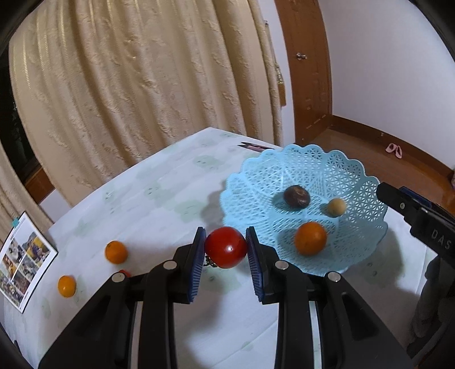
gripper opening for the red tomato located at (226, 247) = 2.7 cm
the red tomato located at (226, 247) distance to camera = 10.4 cm
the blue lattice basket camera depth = 24.9 cm
